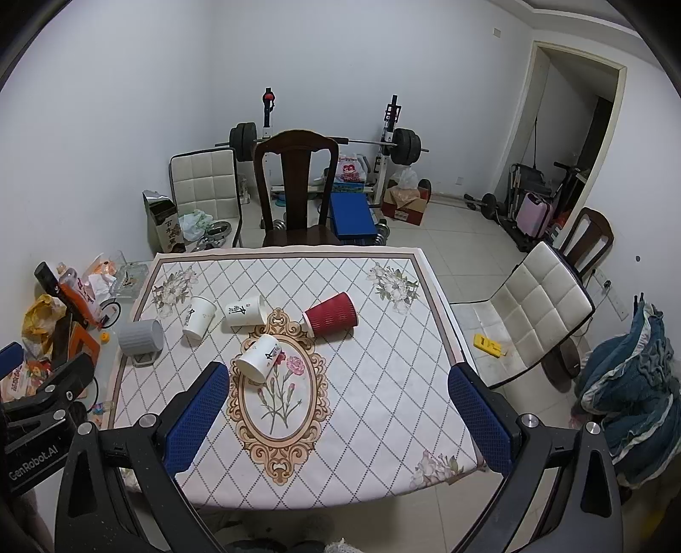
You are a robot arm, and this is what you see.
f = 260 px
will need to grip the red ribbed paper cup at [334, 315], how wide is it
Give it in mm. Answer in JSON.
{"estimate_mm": 73}
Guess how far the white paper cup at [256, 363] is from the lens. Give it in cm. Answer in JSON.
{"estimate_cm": 48.3}
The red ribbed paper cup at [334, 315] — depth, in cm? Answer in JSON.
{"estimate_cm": 58.1}
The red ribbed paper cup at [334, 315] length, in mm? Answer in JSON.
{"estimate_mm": 112}
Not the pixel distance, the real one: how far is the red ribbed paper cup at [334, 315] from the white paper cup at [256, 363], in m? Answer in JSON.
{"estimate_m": 0.201}
